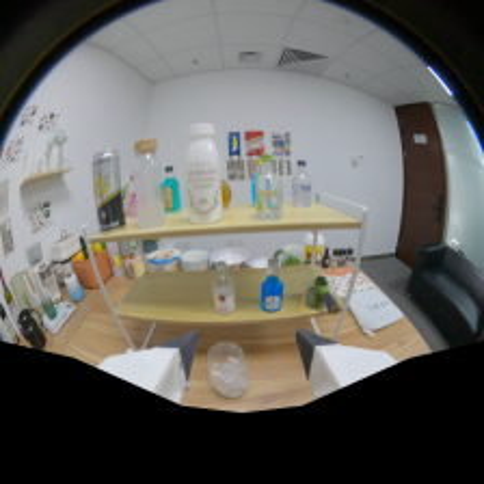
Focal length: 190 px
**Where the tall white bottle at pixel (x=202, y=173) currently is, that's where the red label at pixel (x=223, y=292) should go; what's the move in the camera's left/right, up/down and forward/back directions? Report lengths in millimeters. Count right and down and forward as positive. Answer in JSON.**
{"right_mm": -23, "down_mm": -179, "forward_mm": -71}

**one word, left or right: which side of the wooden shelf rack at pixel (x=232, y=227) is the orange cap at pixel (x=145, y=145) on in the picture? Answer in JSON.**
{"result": "left"}

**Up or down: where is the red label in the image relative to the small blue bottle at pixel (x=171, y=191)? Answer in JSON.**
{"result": "down"}

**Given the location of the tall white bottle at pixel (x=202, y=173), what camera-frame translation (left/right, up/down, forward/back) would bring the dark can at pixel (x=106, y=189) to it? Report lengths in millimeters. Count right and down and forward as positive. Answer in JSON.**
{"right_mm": 168, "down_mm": -5, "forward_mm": 0}

